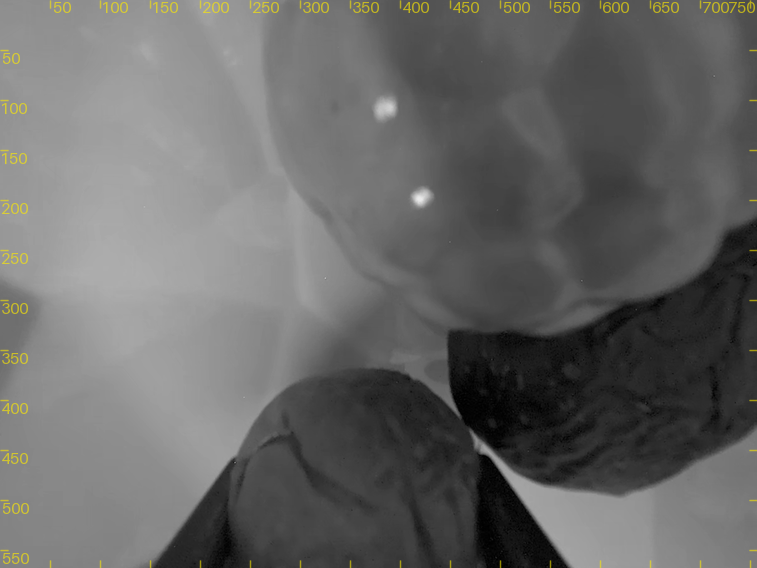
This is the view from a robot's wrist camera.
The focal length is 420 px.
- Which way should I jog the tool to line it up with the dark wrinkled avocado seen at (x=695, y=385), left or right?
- Right.
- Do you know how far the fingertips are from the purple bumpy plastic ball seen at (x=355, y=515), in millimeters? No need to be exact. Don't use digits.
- Twenty-eight millimetres.
